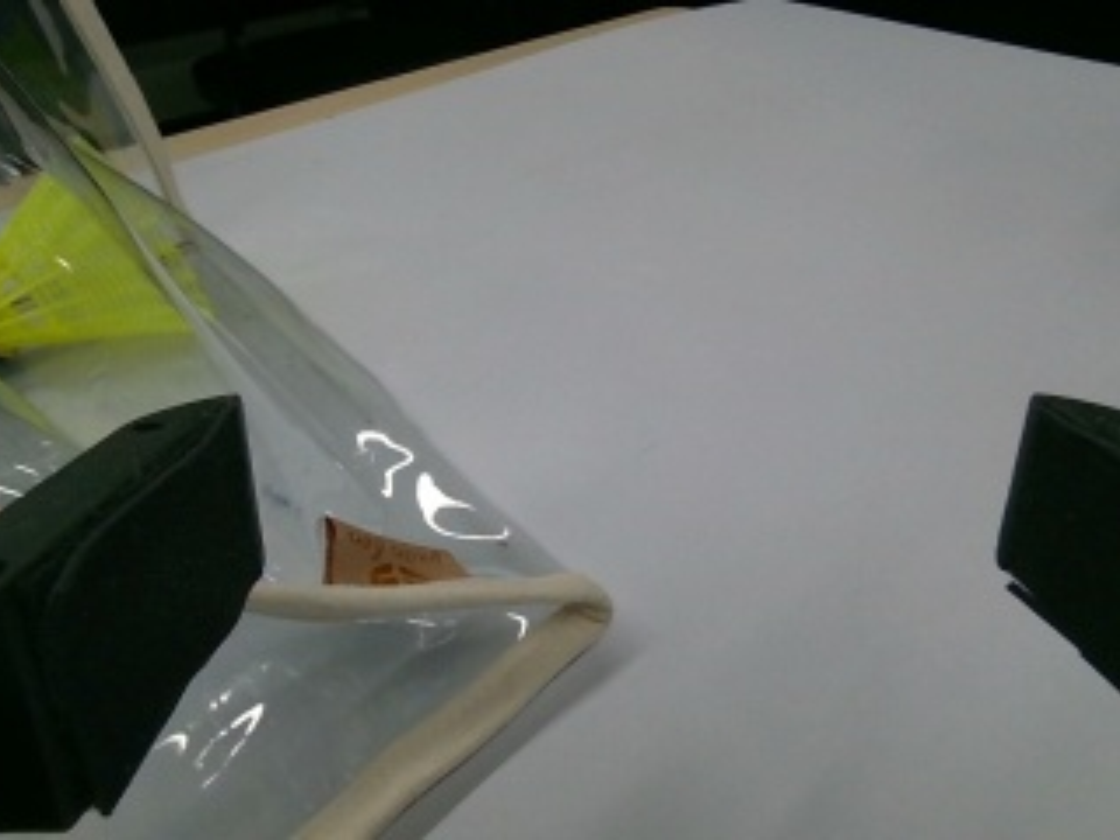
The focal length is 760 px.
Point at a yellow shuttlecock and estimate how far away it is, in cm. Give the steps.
Location: (61, 288)
Edge pixels: (6, 359), (120, 245)
Size in pixels = sqrt((120 - 6)**2 + (359 - 245)**2) = 161 px
Physical size ~ 4.9 cm
Depth = focal length * physical size / size in pixels = 760 * 4.9 / 161 = 23.1 cm
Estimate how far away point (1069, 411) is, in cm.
8.3
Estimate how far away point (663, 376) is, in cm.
23.1
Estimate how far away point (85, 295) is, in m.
0.233
